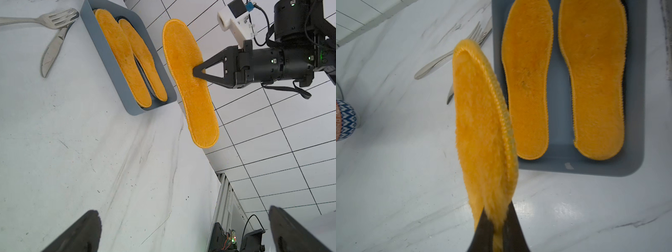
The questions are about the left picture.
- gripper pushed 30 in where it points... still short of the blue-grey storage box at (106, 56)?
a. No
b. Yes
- a
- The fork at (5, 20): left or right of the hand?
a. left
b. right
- a
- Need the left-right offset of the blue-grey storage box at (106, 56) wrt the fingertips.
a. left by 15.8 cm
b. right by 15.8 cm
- a
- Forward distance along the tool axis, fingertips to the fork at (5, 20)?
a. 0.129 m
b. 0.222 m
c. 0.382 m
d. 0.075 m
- b
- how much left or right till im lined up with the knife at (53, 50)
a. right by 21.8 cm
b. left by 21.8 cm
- b
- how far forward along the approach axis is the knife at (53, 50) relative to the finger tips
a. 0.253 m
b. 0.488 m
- a
